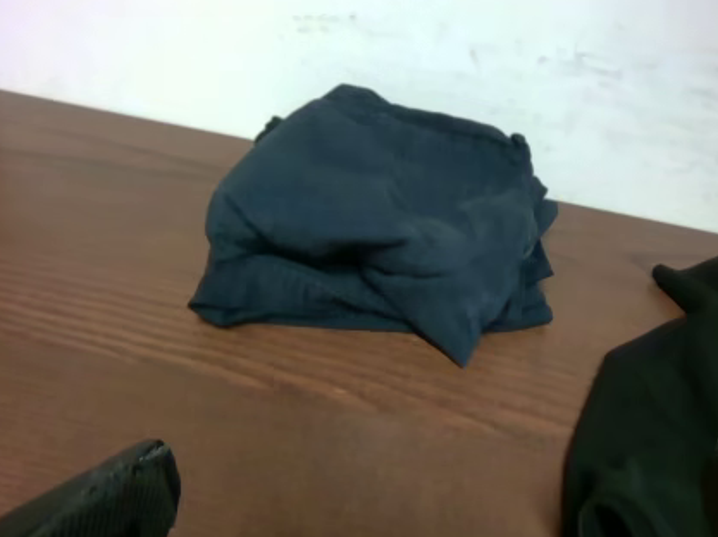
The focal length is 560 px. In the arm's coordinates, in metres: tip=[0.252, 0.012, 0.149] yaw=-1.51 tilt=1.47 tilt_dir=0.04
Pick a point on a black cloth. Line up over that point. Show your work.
Black cloth: pixel (383, 212)
Where the gripper would land: below the picture
Gap right in the picture ~ -0.022 m
Gap up in the picture ~ 0.250 m
Picture right, in the arm's axes = (cos(yaw), sin(yaw)) = (cos(-1.51), sin(-1.51)) = (0.061, -0.998)
Picture up, in the arm's axes = (-sin(yaw), cos(yaw)) = (0.998, 0.061)
Move = gap right * picture right + gap up * picture up = -0.022 * (0.061, -0.998) + 0.250 * (0.998, 0.061) = (0.248, 0.037) m
Target = tip + move = (0.252, 0.012) + (0.248, 0.037) = (0.500, 0.049) m
Distance to move = sqrt(0.248**2 + 0.037**2) = 0.251 m
Lined up before moving (within 0.02 m)? 0.251 >= 0.02, so no
